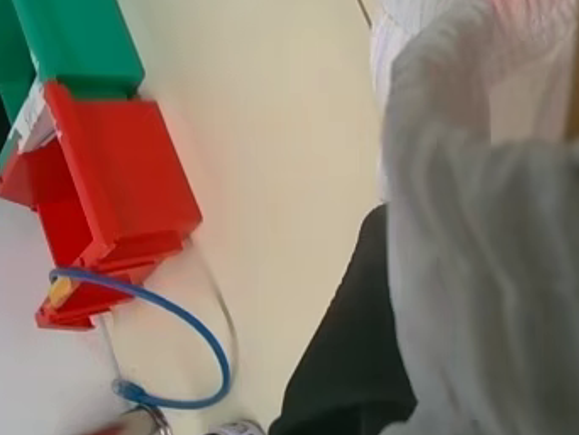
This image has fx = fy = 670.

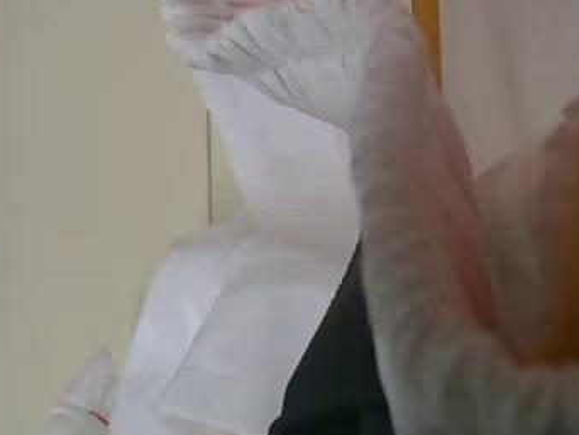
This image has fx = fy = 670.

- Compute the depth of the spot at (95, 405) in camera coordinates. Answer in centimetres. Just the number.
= 27
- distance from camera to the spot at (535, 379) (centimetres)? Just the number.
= 6
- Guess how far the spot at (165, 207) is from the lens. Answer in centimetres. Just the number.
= 30
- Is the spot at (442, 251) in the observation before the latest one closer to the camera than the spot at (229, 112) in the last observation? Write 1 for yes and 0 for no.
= 1
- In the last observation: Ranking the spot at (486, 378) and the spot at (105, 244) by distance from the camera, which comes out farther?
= spot at (105, 244)
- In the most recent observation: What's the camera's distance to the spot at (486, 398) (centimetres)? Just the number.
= 6
